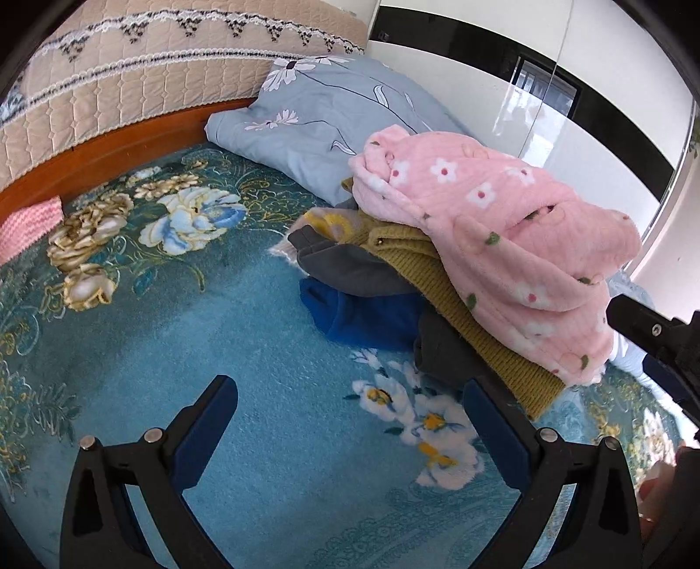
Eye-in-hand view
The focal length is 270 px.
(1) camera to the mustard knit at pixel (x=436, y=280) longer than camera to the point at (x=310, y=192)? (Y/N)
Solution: N.
